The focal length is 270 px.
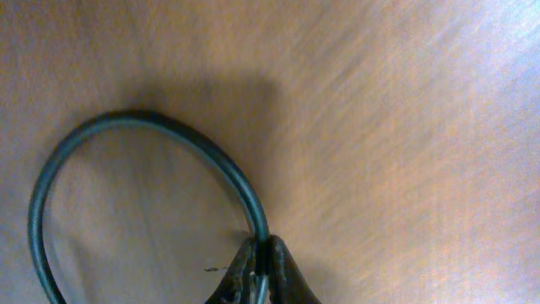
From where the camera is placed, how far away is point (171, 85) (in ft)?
0.328

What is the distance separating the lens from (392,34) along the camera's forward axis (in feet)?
0.241

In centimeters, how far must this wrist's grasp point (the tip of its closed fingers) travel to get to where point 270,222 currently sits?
1.0

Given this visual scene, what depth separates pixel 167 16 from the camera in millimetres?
92

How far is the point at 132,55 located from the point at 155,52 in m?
0.010

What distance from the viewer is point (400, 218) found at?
3.41 inches

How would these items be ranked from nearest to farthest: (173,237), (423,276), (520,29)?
(520,29), (423,276), (173,237)

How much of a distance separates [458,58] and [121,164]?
12.0 cm

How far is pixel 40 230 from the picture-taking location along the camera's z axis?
134 millimetres

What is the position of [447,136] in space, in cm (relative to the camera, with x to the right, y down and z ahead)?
(5.0, -0.4, 7.5)

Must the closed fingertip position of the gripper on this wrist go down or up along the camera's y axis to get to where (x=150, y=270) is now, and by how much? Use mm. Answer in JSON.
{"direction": "down", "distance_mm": 22}

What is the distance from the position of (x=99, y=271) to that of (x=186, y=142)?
10.2 cm

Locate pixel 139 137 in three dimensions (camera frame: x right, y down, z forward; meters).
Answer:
(-0.048, -0.005, 0.102)

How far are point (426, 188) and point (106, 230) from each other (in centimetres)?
13.6

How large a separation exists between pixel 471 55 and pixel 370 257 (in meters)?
0.068

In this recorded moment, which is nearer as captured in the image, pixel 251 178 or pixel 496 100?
pixel 496 100

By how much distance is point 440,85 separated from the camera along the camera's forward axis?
73mm

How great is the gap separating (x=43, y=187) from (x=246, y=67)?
4.31 inches

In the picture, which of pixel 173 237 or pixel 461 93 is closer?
pixel 461 93

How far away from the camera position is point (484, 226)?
0.263ft

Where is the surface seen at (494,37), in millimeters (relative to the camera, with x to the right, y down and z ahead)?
(57, -28, 68)

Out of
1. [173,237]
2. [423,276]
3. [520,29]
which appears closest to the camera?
[520,29]

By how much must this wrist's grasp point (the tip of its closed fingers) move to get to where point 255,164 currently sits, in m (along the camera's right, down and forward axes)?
(-0.004, -0.030, 0.003)

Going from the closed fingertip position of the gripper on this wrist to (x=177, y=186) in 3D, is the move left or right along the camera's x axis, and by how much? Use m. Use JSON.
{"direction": "left", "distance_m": 0.034}

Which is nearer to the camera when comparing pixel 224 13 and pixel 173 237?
pixel 224 13

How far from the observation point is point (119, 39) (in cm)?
10.1

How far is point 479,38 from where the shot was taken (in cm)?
6.8
